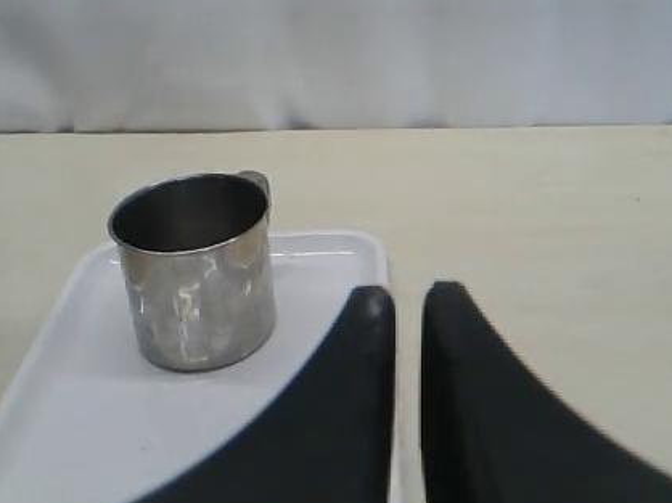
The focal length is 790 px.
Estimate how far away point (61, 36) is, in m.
0.673
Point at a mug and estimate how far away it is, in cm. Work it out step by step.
Location: (192, 233)
Edges: (186, 176), (199, 370)
Apparent size = sqrt((199 - 186)**2 + (370 - 176)**2) = 194 px
True size ~ 11.1 cm
Distance = focal length * true size / apparent size = 790 * 11.1 / 194 = 45.2 cm
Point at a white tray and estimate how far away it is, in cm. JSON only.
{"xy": [95, 426], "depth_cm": 39.7}
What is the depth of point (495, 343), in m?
0.096
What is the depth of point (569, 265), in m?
0.522
